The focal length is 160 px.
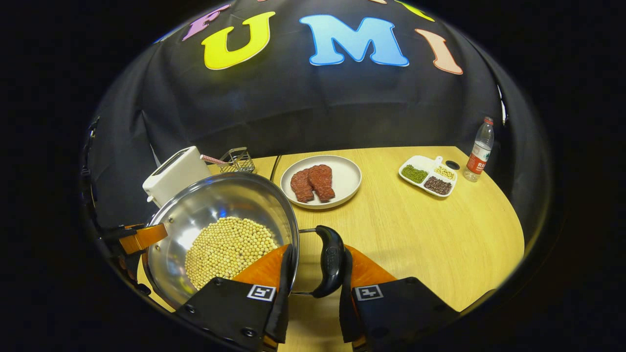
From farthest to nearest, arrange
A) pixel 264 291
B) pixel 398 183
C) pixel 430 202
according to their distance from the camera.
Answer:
pixel 398 183 > pixel 430 202 > pixel 264 291

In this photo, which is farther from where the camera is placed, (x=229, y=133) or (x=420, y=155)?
(x=229, y=133)

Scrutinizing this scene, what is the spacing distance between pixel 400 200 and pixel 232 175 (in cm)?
34.7

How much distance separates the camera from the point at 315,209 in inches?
13.55

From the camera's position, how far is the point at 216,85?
0.42 metres

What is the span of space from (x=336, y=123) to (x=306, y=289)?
0.54 metres

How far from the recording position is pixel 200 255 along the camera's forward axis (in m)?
0.18

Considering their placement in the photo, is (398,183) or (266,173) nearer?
(398,183)

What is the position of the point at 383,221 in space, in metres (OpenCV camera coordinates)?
(0.139, 0.095, 0.284)

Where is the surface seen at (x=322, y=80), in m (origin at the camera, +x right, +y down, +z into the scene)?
(0.026, -0.370, 0.425)

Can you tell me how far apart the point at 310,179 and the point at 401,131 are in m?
0.42

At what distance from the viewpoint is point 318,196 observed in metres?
0.36

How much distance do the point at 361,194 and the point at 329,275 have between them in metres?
0.29

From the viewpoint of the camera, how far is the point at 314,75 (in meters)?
0.41

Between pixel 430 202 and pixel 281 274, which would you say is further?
pixel 430 202

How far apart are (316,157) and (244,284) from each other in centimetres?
43.4

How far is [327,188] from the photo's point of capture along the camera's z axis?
0.36 m

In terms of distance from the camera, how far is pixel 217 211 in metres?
0.24

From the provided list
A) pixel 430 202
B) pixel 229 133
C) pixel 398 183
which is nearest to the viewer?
pixel 430 202

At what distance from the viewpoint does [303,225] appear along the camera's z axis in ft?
1.02

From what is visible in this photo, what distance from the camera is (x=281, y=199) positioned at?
0.587 ft

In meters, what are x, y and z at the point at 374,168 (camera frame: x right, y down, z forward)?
(0.176, -0.035, 0.434)

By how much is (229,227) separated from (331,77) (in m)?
0.55
